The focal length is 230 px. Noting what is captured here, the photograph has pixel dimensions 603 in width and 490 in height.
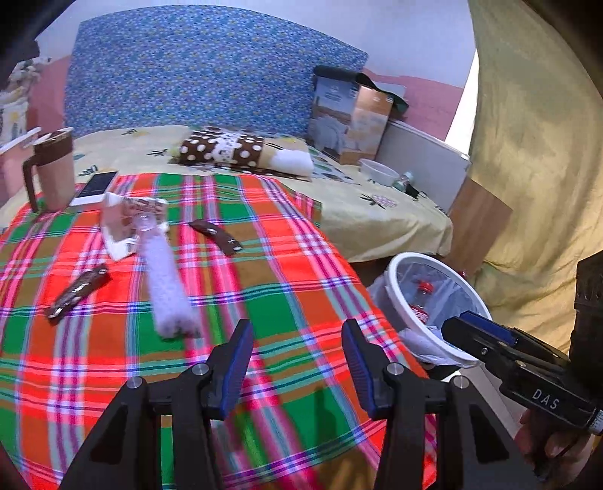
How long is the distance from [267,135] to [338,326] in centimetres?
131.8

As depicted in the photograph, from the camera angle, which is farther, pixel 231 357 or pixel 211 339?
pixel 211 339

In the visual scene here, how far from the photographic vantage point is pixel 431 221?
0.881m

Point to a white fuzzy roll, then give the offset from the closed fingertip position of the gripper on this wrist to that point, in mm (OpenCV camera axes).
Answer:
[170,287], offset (-108, -16, 43)

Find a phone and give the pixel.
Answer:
[96,187]

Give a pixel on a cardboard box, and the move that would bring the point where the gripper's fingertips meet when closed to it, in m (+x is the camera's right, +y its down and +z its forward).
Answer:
(351, 121), offset (0.273, -0.793, 0.907)

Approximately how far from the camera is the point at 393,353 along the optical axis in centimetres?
21.4

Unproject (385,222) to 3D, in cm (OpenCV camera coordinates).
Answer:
(29.9, -14.7, 76.3)

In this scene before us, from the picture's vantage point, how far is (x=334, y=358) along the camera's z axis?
197 millimetres

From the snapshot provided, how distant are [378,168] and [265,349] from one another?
1295mm

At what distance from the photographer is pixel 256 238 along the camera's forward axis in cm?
30.0

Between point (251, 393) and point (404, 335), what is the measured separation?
20.6cm

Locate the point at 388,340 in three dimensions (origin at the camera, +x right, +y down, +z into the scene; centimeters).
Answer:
(9.6, 8.1, 22.8)

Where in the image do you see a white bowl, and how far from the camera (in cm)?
(377, 175), 109.4 cm

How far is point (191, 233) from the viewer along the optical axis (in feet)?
0.908

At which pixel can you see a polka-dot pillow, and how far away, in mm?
(230, 151), 672 mm

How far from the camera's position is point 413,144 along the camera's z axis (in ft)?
3.613

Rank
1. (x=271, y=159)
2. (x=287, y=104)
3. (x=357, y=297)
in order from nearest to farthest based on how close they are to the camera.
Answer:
(x=357, y=297)
(x=271, y=159)
(x=287, y=104)

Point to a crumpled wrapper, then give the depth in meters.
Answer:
[128, 222], 0.217 meters

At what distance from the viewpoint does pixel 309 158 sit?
2.540 ft

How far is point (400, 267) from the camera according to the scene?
0.394 meters

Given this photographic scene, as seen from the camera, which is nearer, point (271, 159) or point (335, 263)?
point (335, 263)

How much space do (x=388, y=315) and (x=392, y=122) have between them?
137.8cm
